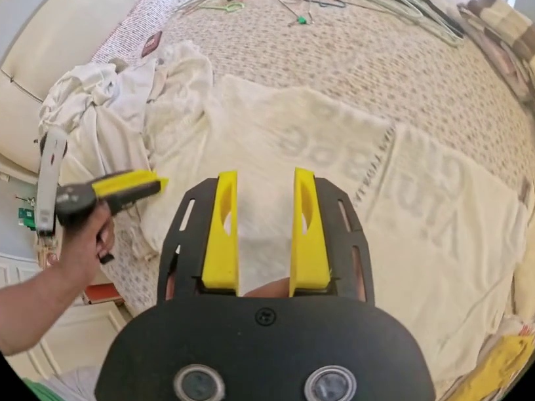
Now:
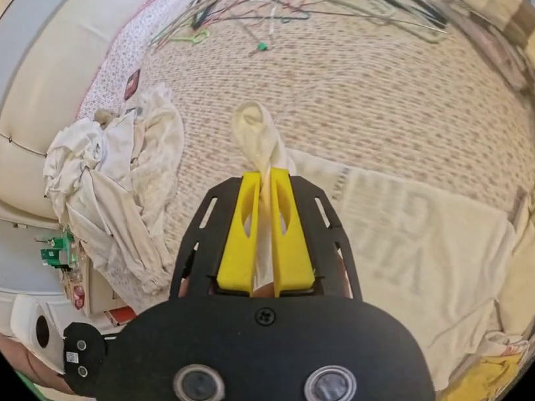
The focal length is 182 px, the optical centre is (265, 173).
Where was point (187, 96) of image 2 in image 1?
[218, 52]
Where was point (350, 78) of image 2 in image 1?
[386, 55]
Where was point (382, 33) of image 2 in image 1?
[410, 30]
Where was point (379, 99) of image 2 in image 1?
[411, 78]
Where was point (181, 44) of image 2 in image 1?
[212, 11]
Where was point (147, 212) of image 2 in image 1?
[156, 156]
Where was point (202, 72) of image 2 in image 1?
[237, 33]
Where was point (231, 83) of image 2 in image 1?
[269, 44]
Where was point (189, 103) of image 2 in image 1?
[221, 58]
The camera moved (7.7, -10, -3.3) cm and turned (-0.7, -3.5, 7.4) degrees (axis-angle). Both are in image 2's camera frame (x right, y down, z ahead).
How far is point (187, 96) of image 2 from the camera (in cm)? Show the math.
In image 1: (218, 52)
Lens distortion: too large to triangulate
Depth ≈ 46.1 cm
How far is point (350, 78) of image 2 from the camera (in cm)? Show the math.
In image 1: (386, 55)
Lens distortion: too large to triangulate
Depth ≈ 30.6 cm
